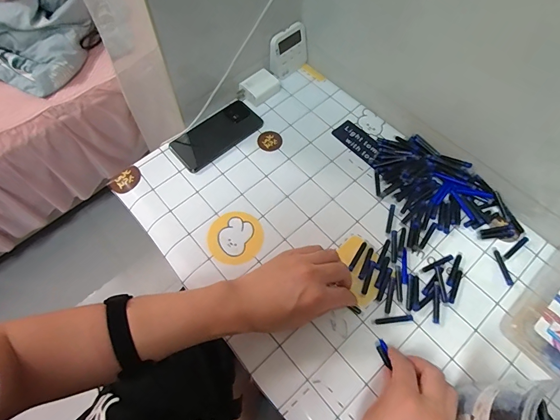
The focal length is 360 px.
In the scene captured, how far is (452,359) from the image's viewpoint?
45.4 centimetres

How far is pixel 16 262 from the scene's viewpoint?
1.238 metres

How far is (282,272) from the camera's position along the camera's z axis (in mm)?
408

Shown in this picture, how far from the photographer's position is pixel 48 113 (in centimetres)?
88.8

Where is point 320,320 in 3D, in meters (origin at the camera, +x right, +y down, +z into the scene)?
(0.050, 0.138, 0.464)

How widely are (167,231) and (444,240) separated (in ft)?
1.288

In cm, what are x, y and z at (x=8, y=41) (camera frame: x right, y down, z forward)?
(-74.2, -46.0, 90.2)

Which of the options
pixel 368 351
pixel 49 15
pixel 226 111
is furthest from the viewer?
pixel 49 15

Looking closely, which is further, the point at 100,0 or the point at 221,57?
the point at 100,0

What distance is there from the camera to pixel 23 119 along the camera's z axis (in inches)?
35.61

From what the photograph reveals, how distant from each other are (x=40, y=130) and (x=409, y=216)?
91.7 cm

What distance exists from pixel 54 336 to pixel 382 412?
32.4cm

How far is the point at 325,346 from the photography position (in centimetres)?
45.2

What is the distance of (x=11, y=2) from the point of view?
2.888ft

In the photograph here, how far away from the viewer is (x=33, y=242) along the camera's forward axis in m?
1.272

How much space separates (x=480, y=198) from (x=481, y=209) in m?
0.016

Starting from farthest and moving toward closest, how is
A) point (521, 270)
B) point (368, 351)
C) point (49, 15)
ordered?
1. point (49, 15)
2. point (521, 270)
3. point (368, 351)

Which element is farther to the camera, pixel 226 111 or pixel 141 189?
pixel 226 111

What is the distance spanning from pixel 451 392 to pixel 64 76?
3.496 ft

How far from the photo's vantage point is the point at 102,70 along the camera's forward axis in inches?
37.48

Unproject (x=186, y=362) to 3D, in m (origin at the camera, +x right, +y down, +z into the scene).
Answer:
(-0.148, 0.240, 0.573)

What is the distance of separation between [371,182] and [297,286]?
0.235m

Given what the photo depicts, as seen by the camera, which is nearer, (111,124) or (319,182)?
(319,182)
